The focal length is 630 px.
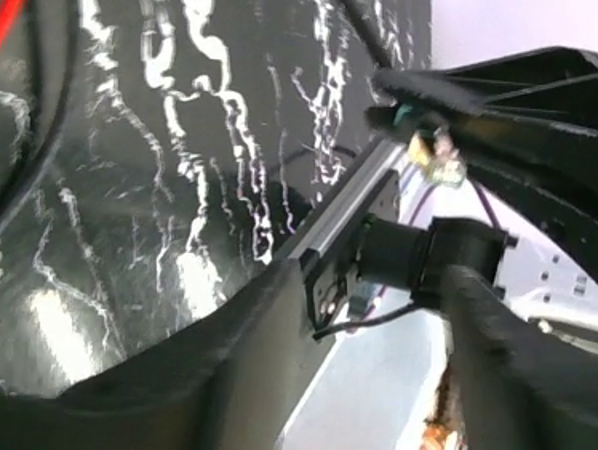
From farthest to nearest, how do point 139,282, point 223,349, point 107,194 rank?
point 139,282
point 107,194
point 223,349

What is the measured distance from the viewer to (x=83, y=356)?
32.8 centimetres

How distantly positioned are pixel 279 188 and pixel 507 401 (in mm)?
399

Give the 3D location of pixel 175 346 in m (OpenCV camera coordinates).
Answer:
(-0.018, 0.017, 0.094)

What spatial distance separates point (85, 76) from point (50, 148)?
0.038 metres

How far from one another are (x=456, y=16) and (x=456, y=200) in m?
0.269

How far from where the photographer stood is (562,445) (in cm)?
5.1

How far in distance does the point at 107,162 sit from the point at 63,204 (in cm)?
3.0

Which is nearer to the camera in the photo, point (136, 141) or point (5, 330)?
point (5, 330)

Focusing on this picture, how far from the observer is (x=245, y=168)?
0.420m

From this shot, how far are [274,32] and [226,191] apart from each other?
0.110 meters

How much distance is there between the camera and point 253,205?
1.438 ft

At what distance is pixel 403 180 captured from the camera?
697 millimetres

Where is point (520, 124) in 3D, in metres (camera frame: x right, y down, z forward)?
(0.072, -0.033, 0.193)

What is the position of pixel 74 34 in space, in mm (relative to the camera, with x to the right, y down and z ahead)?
(-96, -83, 278)

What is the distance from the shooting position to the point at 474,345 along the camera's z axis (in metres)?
0.095

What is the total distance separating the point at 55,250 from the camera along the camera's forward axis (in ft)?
0.973

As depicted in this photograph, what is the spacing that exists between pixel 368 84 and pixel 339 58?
72 mm

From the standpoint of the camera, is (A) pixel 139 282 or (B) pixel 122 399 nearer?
(B) pixel 122 399

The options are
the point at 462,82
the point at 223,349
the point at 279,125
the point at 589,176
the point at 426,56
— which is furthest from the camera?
the point at 426,56

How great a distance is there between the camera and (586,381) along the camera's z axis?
0.074 m

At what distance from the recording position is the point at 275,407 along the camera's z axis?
11.9 centimetres

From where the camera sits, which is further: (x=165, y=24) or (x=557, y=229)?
(x=165, y=24)
